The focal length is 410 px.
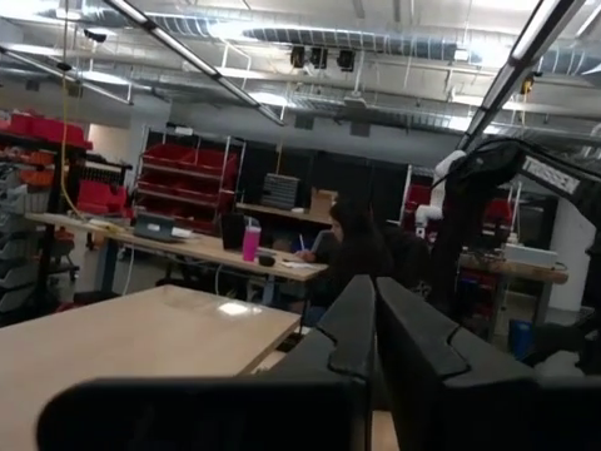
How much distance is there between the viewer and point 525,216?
4.325m

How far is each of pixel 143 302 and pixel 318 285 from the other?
6.430 feet

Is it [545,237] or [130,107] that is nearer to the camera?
[545,237]

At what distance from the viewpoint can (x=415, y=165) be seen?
488.2 centimetres

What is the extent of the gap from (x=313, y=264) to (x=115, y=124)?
380.4 centimetres

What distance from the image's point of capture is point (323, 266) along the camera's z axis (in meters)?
2.562

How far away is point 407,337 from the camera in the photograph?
7.2cm

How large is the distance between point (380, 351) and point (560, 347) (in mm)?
444

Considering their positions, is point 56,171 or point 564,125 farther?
point 564,125

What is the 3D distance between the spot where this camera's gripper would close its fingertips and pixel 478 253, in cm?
264.7

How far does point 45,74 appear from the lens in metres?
5.174

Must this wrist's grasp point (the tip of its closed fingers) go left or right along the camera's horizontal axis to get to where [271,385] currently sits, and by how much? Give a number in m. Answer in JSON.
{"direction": "left", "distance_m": 0.023}

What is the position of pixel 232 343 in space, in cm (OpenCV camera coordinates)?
(-6.4, 11.3, 39.2)

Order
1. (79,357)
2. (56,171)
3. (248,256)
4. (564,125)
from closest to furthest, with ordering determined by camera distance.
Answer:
(79,357)
(248,256)
(56,171)
(564,125)

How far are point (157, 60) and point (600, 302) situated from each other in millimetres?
5330

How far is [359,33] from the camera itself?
3.570m

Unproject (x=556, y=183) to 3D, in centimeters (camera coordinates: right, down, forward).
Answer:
(34.5, -5.6, 51.4)

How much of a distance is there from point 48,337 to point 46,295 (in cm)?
330.5

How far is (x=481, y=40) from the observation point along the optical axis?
330.6cm

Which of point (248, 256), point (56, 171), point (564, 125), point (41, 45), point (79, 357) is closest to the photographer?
point (79, 357)

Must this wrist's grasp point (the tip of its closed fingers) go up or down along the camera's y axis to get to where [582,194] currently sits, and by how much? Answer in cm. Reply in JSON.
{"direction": "up", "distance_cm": 5.9}

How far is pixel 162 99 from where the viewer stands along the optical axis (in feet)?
17.133

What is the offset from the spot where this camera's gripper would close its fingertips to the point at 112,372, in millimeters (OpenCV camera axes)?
(-160, 90, 206)

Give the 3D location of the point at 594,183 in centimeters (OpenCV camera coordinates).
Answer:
(36.3, -5.2, 46.6)

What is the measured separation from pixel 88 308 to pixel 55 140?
2.899m

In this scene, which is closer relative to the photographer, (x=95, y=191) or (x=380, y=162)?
(x=95, y=191)

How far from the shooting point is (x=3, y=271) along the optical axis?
290.7 cm
